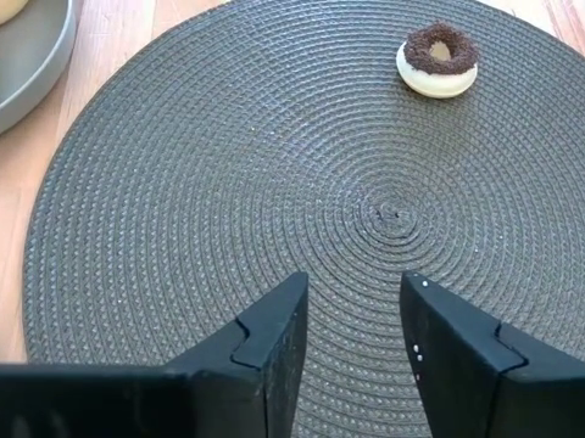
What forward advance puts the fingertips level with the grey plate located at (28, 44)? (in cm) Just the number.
16.1
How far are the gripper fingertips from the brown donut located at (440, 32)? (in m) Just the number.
0.198
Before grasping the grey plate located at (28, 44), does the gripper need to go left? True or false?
True
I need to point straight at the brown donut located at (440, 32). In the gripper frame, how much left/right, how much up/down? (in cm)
right 6.2; up 8.3
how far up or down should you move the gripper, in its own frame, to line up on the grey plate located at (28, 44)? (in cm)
up 7.7
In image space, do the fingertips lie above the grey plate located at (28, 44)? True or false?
False
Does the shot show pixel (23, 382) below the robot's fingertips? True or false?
True
